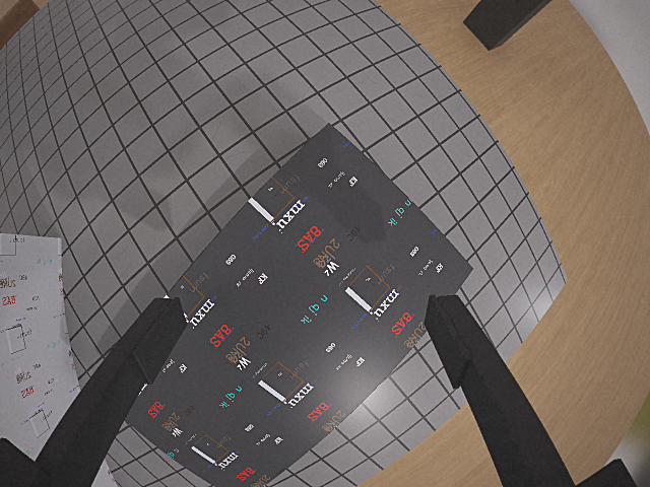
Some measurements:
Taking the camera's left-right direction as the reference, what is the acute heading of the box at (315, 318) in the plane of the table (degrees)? roughly 47°
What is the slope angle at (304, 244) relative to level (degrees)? roughly 0°
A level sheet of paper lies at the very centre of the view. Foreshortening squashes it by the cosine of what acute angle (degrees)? roughly 8°
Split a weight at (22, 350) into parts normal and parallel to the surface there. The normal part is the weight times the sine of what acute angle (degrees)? roughly 0°
